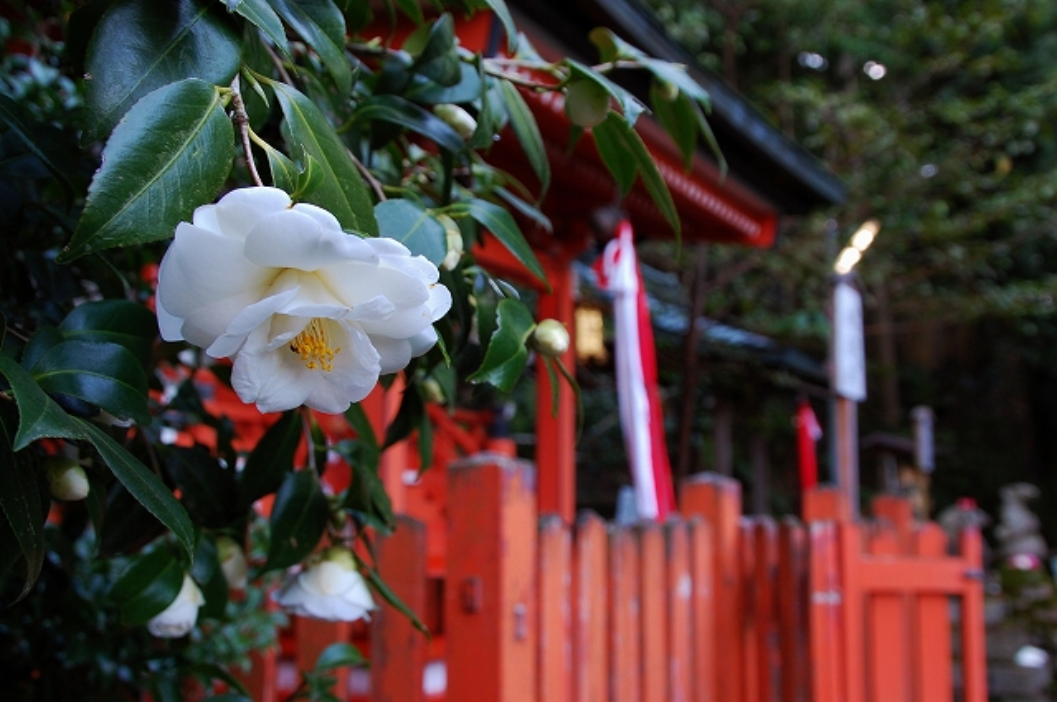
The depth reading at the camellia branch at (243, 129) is 18.5in.
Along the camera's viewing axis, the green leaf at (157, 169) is 18.0in out.
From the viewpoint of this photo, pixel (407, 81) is 25.9in away.
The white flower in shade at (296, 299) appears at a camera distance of 17.6in.
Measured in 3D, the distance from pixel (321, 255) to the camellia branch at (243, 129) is 2.3in.
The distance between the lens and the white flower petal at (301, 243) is 17.3in.
